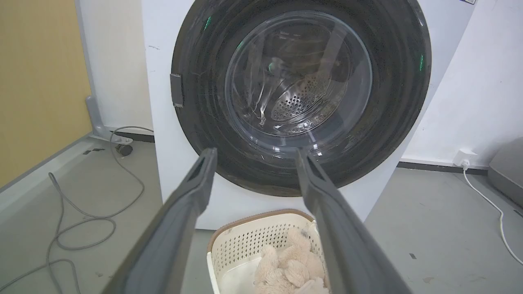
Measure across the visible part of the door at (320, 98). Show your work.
True span: about 47.7 cm
Edges: (183, 98), (424, 98)
Apparent span = 424 - 183 = 241 px
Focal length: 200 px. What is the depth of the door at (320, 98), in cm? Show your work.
Distance = focal length * true span / apparent span = 200 * 47.7 / 241 = 39.6 cm
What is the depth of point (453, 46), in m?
0.377
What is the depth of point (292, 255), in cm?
49.8
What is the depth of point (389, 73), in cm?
38.3
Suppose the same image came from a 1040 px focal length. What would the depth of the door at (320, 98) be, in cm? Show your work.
Distance = focal length * true span / apparent span = 1040 * 47.7 / 241 = 205.8 cm
